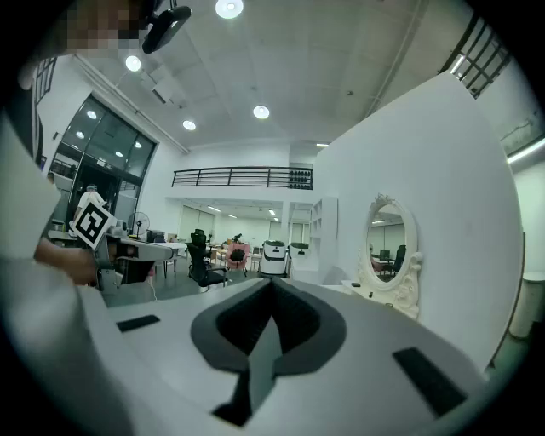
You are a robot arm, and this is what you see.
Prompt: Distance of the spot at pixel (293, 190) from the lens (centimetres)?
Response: 422.9 centimetres.

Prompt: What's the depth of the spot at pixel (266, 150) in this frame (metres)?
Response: 4.781 metres.

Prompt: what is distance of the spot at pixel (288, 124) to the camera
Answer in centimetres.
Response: 430.9 centimetres.

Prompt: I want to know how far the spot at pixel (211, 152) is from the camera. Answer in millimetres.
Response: 4922 millimetres.

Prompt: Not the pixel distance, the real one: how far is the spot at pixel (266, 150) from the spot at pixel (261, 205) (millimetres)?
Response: 2245 millimetres.

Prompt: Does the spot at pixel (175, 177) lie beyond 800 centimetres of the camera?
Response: Nope.

